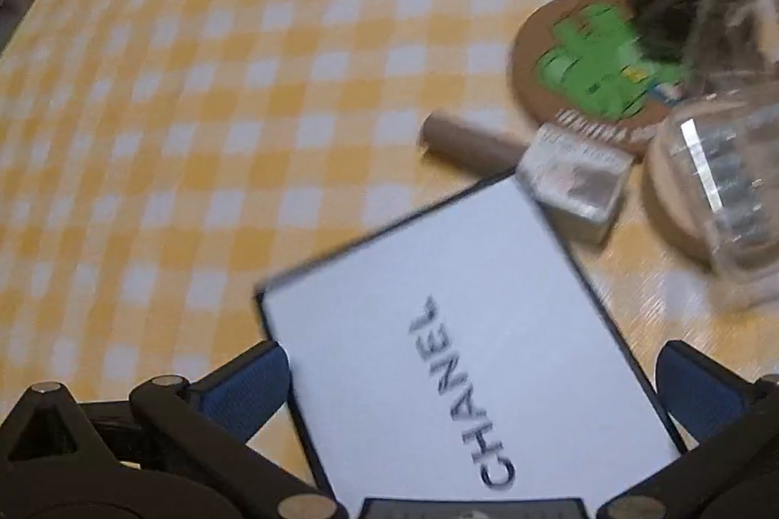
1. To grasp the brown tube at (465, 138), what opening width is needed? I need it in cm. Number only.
1.9
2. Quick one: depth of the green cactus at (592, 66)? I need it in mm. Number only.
245
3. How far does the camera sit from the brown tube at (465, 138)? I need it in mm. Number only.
225
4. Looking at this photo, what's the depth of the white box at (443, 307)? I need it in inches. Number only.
5.7
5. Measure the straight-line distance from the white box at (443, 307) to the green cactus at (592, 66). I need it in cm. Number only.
14.9
